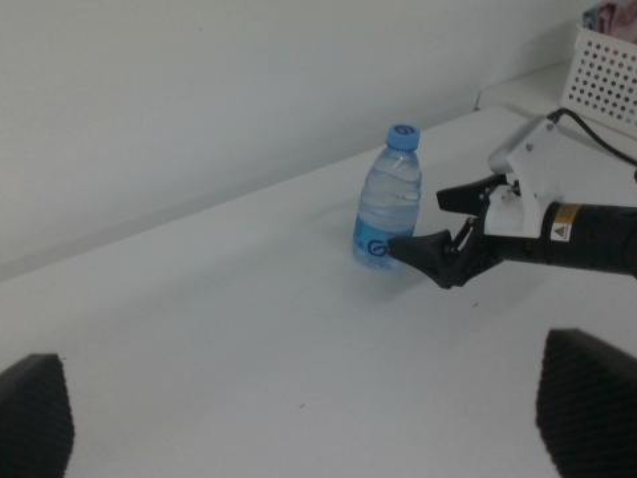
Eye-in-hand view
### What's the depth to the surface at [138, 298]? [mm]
About 591mm.

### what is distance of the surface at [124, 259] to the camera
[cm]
About 63.4cm.

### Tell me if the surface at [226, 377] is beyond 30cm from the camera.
Yes.

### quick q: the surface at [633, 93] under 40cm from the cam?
No.

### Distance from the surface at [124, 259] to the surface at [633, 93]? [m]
About 0.790m.

